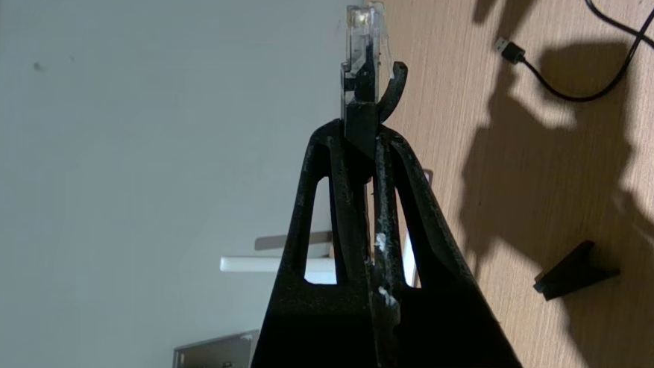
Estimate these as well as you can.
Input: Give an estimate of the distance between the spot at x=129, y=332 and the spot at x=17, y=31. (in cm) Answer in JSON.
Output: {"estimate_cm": 28.8}
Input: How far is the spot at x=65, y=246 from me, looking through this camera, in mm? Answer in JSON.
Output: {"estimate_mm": 421}
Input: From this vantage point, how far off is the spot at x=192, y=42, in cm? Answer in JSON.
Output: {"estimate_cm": 46.9}
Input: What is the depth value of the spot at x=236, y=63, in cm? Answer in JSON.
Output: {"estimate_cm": 50.6}
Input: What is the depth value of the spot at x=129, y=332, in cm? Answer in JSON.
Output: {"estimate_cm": 47.3}
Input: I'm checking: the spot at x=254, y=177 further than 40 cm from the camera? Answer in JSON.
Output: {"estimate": true}
